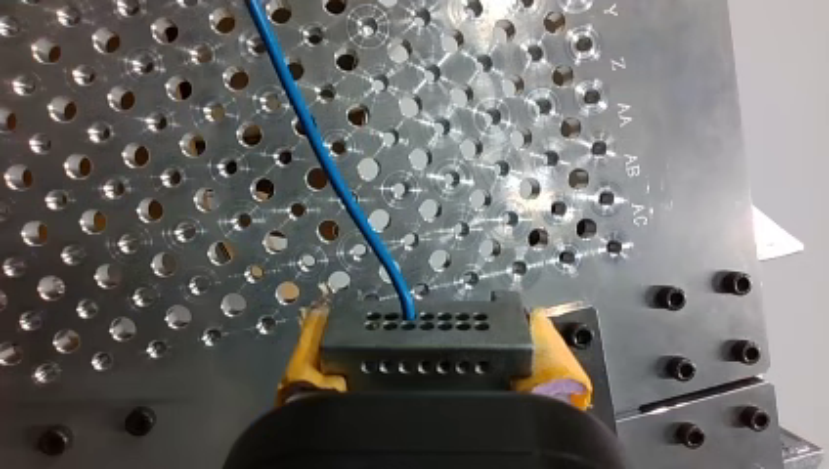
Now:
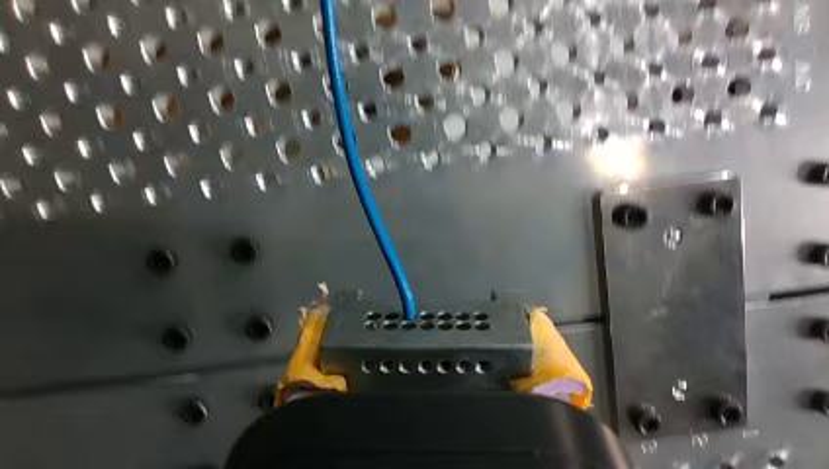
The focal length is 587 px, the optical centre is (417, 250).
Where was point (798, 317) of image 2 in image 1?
[664, 424]
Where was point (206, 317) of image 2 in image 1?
out of view
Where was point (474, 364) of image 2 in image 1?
moved
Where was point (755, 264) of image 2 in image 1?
[620, 381]
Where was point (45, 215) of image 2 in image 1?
out of view
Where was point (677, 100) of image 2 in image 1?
[533, 244]
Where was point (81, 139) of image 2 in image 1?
out of view
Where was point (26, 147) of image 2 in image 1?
out of view
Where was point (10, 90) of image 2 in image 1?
out of view
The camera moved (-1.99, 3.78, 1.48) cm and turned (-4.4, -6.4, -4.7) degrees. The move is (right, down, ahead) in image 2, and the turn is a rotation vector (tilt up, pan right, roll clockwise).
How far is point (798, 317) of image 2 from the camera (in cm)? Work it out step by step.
In image 1: (664, 424)
Lens distortion: small
Without the rotation = (664, 424) rotated by (4.4, 6.4, 4.7) degrees = (725, 407)
Disparity in y = 407 - 317 = 90 px
Pixels from centre = 407 - 250 = 157 px
Depth = (focal length × move down - pixels from centre × move ahead) / disparity = (587 × 3.78 - 157 × 1.48) / 90 = (2218.86 - 232.36) / 90 = 1986.5 / 90 = 22.1 cm
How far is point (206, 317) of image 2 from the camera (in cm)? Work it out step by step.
In image 1: out of view, so can't triangulate
Depth ≈ 22.1 cm
